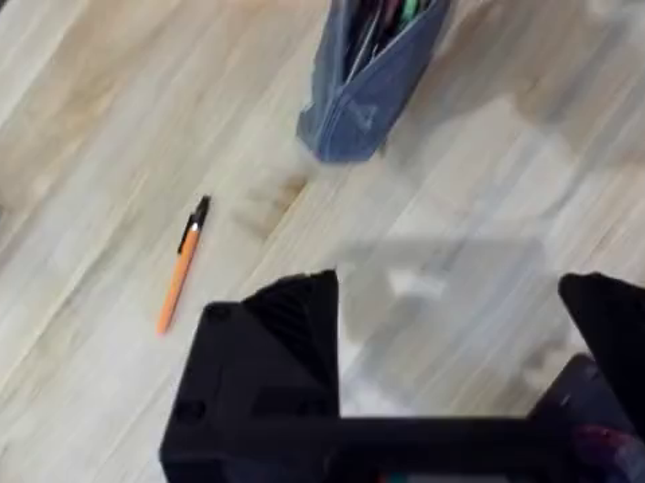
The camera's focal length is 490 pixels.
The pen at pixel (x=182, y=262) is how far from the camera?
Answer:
Roughly 49 cm.
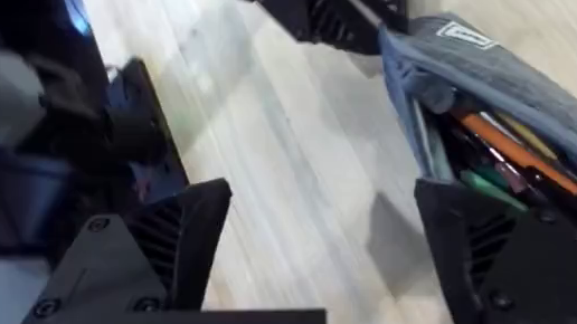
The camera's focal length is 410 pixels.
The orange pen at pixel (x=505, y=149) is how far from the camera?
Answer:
Roughly 24 cm.
